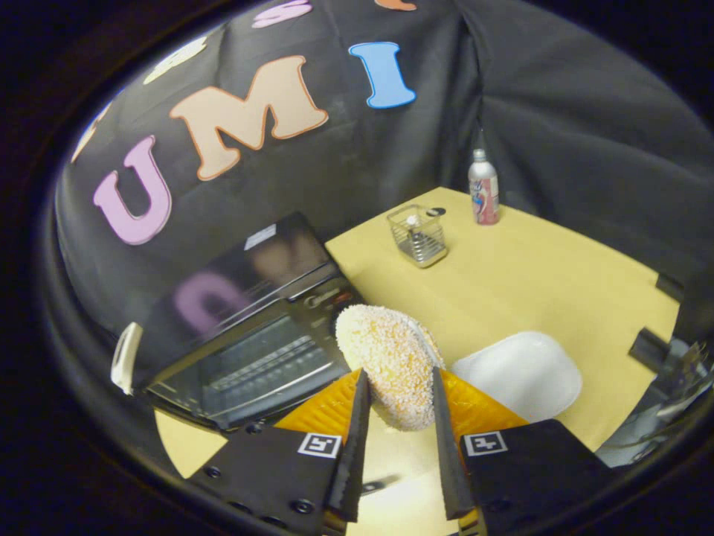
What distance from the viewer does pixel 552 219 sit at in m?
0.689

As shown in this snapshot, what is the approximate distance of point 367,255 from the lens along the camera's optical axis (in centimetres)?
54.7

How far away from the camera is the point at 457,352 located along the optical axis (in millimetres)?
285

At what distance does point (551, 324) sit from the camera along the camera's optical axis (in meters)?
0.250

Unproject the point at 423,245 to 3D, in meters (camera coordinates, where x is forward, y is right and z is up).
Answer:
(0.432, 0.120, 0.049)

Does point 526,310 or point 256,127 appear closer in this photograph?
point 526,310

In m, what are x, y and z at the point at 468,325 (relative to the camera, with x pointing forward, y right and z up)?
(0.311, 0.155, -0.094)

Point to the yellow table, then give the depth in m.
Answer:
(540, 282), 0.312 m

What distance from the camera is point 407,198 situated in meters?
0.750

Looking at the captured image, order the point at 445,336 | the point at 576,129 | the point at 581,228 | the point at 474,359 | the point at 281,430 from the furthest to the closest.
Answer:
the point at 581,228 > the point at 576,129 > the point at 445,336 > the point at 474,359 > the point at 281,430

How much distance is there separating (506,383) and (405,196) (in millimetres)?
679

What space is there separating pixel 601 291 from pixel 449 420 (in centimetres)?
38.9

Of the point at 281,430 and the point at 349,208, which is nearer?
the point at 281,430

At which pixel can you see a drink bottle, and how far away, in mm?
[483, 187], 429 mm

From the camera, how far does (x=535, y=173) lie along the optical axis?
2.100 ft

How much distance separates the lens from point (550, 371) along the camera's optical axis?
195 mm

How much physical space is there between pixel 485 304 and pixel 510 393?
0.163 meters

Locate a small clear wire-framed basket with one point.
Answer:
[419, 236]

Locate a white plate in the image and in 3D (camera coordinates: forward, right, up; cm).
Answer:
[521,371], at (21.6, 19.0, -14.3)

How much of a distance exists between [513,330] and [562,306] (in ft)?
0.312

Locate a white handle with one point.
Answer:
[125, 356]

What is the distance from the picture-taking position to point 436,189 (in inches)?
29.05

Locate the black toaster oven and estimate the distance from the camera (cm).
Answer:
(249, 327), 18.6 cm
